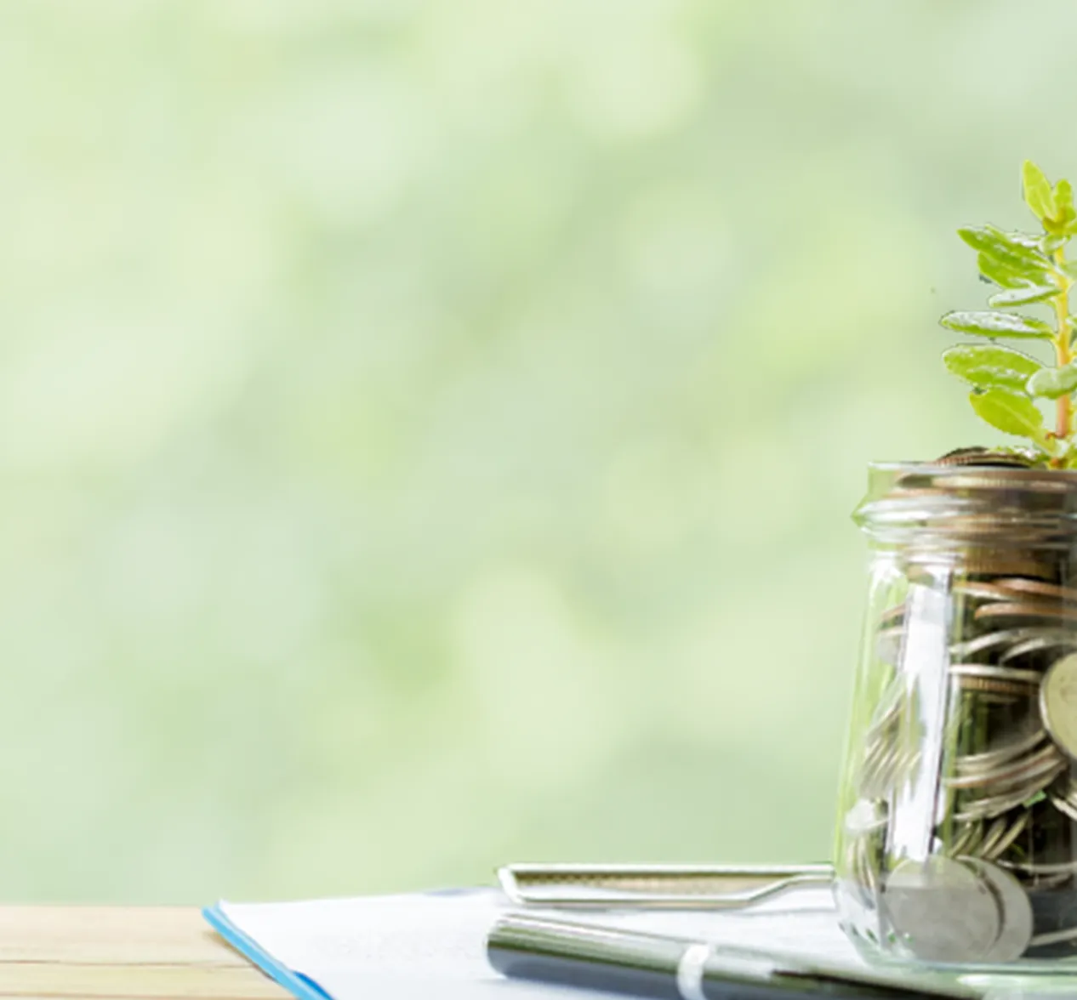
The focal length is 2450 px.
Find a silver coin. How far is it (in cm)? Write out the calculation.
Location: (942, 910)
Edge pixels: (889, 875), (993, 944)
Size in the image = sqrt((993 - 889)^2 + (944 - 875)^2) = 125 px
Physical size ≈ 2.5 cm
Distance = focal length * physical size / size in the image = 2450 * 2.5 / 125 = 49.0 cm
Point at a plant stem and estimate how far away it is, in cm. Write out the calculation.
Location: (1063, 345)
Edge pixels: (1061, 249), (1063, 460)
Size in the image = sqrt((1063 - 1061)^2 + (460 - 249)^2) = 211 px
Physical size ≈ 4.5 cm
Distance = focal length * physical size / size in the image = 2450 * 4.5 / 211 = 52.3 cm
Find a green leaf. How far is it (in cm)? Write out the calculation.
Location: (996, 325)
Edge pixels: (939, 320), (1052, 331)
Size in the image = sqrt((1052 - 939)^2 + (331 - 320)^2) = 114 px
Physical size ≈ 2.4 cm
Distance = focal length * physical size / size in the image = 2450 * 2.4 / 114 = 51.6 cm
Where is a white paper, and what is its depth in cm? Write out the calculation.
Location: (462, 927)
Edge pixels: (238, 927), (837, 931)
Size in the image = sqrt((837 - 238)^2 + (931 - 927)^2) = 599 px
Physical size ≈ 13.9 cm
Distance = focal length * physical size / size in the image = 2450 * 13.9 / 599 = 56.9 cm
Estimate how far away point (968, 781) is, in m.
0.486
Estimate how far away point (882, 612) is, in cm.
51.9
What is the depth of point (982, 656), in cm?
49.1
